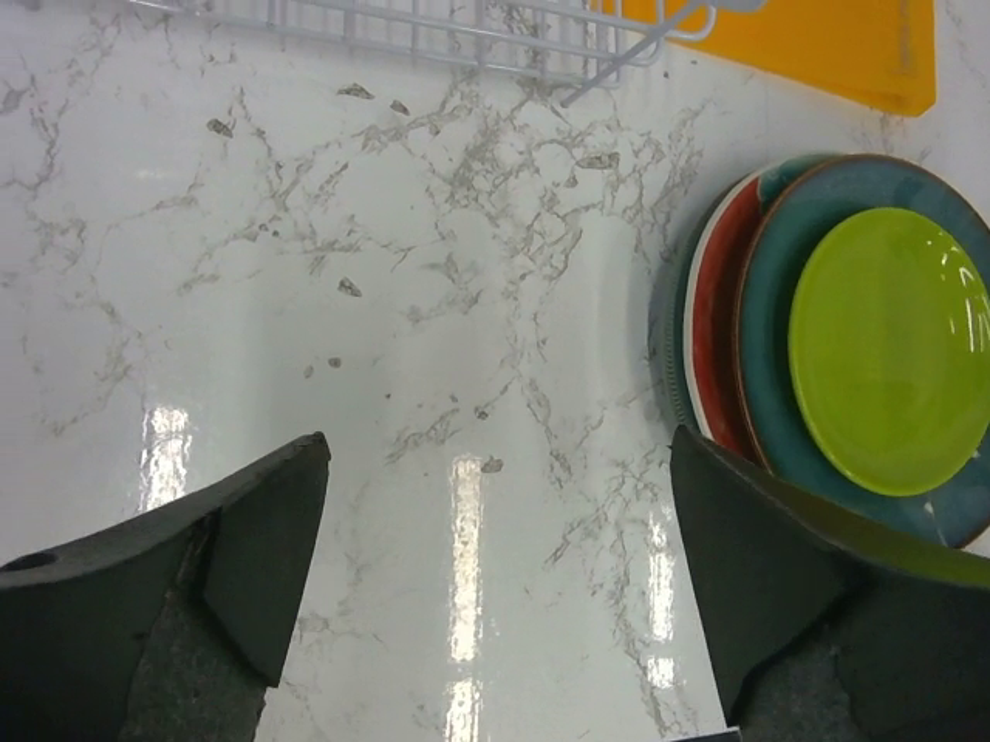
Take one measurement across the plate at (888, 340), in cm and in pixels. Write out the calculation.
True size ≈ 15.0 cm
Edge pixels: (889, 209), (889, 495)
Apparent size = 495 - 209 = 286 px
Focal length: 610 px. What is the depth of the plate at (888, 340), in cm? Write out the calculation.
Depth = focal length · true size / apparent size = 610 · 15.0 / 286 = 32.0 cm
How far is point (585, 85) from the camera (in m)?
0.292
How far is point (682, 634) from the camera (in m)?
0.314
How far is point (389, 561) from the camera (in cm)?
26.6
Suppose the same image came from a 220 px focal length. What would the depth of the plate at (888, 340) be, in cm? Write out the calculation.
Depth = focal length · true size / apparent size = 220 · 15.0 / 286 = 11.5 cm
